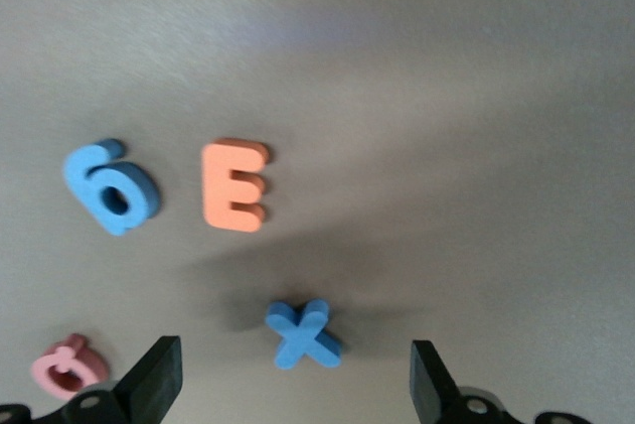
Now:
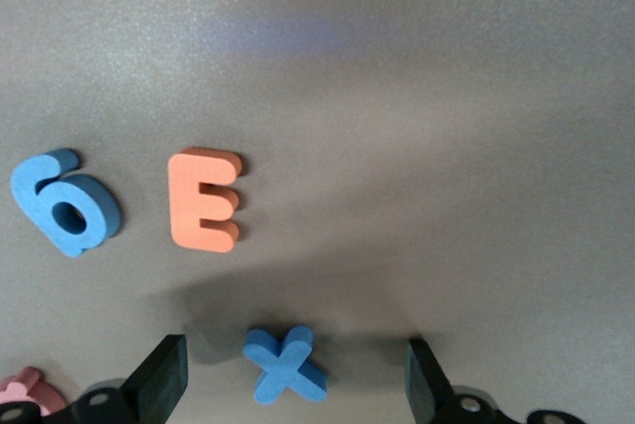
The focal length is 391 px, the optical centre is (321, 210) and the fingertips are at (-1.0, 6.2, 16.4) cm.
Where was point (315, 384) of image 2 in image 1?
[330, 351]
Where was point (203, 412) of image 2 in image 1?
[228, 375]
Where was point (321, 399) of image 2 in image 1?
[335, 365]
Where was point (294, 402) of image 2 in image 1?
[311, 367]
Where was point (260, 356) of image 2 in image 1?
[280, 325]
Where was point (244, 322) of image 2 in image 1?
[267, 295]
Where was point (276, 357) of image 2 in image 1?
[295, 326]
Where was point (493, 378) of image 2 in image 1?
[493, 348]
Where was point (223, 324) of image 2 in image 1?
[249, 296]
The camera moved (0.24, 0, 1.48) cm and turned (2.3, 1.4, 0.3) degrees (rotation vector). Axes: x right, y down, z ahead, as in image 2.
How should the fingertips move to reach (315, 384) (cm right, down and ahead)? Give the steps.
In image 1: (330, 351)
Lens distortion: small
Without the rotation = (330, 351) rotated by (-2.3, -1.4, -0.3) degrees = (321, 369)
Parallax in y = 369 - 384 = -15 px
Pixels from centre = 369 - 210 = 159 px
Depth = (focal length · move down - pixels from centre · move ahead) / parallax = (391 · 0 - 159 · 1.48) / (-15) = (0 - 235.32) / (-15) = -235.32 / (-15) = 15.7 cm
Right of the camera = (x - centre x) · depth / focal length = (315 - 321) · 15.7 / 391 = -0.2 cm
Down from the camera = (y - centre y) · depth / focal length = (384 - 210) · 15.7 / 391 = 7.0 cm
Offset = (right, down, depth) - fingertips = (-0.2, 7.0, 15.7) - (-1.0, 6.2, 16.4) = (0.8, 0.8, -0.7) cm
Would closing now pinch that exact spot? yes
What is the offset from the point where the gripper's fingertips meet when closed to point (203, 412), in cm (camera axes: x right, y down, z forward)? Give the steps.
In image 1: (228, 375)
Lens distortion: small
Without the rotation = (228, 375) rotated by (-2.3, -1.4, -0.3) degrees = (217, 395)
Parallax in y = 395 - 412 = -17 px
Pixels from centre = 395 - 210 = 185 px
Depth = (focal length · move down - pixels from centre · move ahead) / parallax = (391 · 0 - 185 · 1.48) / (-17) = (0 - 273.8) / (-17) = -273.8 / (-17) = 16.1 cm
Right of the camera = (x - centre x) · depth / focal length = (203 - 321) · 16.1 / 391 = -4.9 cm
Down from the camera = (y - centre y) · depth / focal length = (412 - 210) · 16.1 / 391 = 8.3 cm
Offset = (right, down, depth) - fingertips = (-4.9, 8.3, 16.1) - (-1.0, 6.2, 16.4) = (-3.9, 2.1, -0.3) cm
Would closing now pinch that exact spot? no
